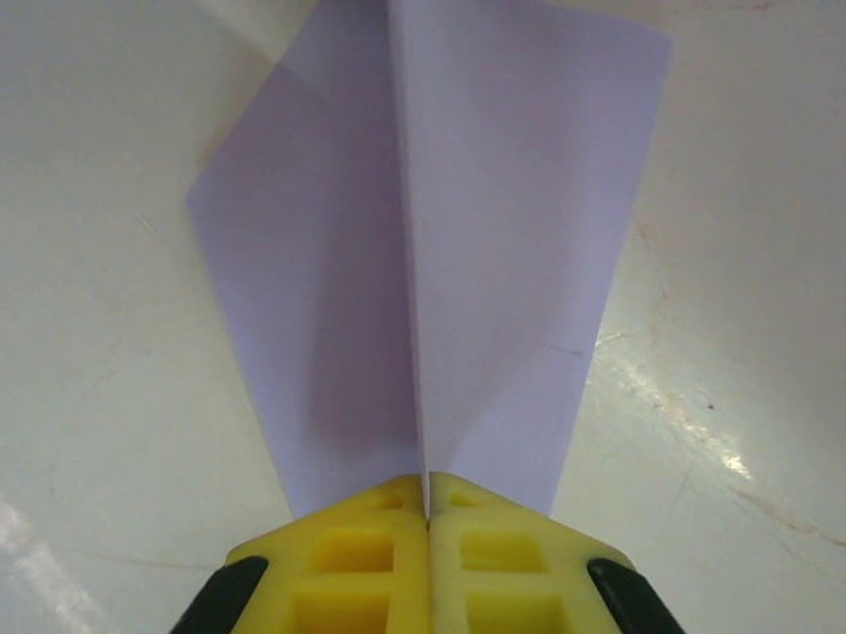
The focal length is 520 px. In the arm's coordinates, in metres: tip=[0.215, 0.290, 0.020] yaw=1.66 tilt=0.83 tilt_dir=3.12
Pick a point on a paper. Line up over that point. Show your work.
Paper: pixel (524, 98)
Spot straight below the gripper: (422, 503)
Gap right in the picture ≈ 0.026 m
Gap up in the picture ≈ 0.101 m
Picture right, in the arm's axes = (cos(yaw), sin(yaw)) = (cos(1.66), sin(1.66)) = (-0.089, 0.996)
Picture up, in the arm's axes = (-sin(yaw), cos(yaw)) = (-0.996, -0.089)
Move = gap right · picture right + gap up · picture up = 0.026 · (-0.089, 0.996) + 0.101 · (-0.996, -0.089) = (-0.103, 0.017) m
Target = tip + move = (0.215, 0.290) + (-0.103, 0.017) = (0.112, 0.307) m
Length of the move = √((-0.103)² + 0.017²) = 0.104 m
Lined up already (within 0.02 m)? 0.104 ≥ 0.02, so no
